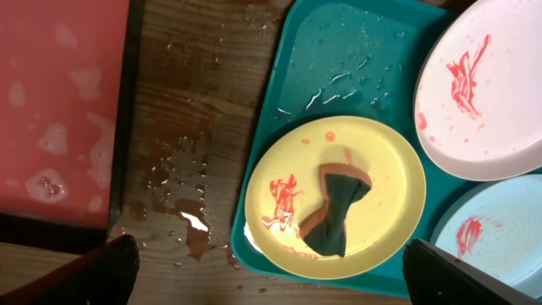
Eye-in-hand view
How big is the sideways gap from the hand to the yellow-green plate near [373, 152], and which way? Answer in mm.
right 105 millimetres
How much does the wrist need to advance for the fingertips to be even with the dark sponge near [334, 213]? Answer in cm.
about 14.8 centimetres
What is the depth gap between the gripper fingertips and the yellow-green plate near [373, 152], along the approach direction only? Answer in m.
about 0.184 metres
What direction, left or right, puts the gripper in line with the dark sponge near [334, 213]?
right
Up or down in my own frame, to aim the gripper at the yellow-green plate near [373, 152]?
down
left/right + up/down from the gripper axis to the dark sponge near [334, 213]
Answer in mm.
right 63 millimetres and down 100 millimetres
